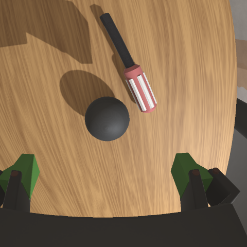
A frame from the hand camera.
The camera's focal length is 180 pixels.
Could you work out the distance between the ball at (107,118) and the screwdriver at (131,69)?
A: 2.0 in B: 1.2 in C: 5.0 in D: 3.1 in
-> A
Tell me how far into the scene the spot at pixel (93,39) sits, measured from the camera.
A: 4.2 in B: 6.3 in
-> B
Give the depth of the ball at (107,118) relative to the camera.
A: 5.9 in B: 11.4 in
-> A
What's the distance from my viewpoint to the screwdriver at (131,69)?
A: 6.2 in B: 2.0 in C: 4.2 in D: 2.9 in
-> A
Can you tell how far the spot at pixel (153,49) is from the camera?
A: 3.8 in B: 6.6 in C: 11.5 in D: 20.0 in
-> B
Checking: how far is the spot at pixel (109,20) from my camera right now?
A: 5.5 in B: 9.5 in
-> A
how far between the spot at pixel (187,76) and the spot at pixel (153,49)
A: 1.8 in B: 0.5 in C: 1.0 in
-> A
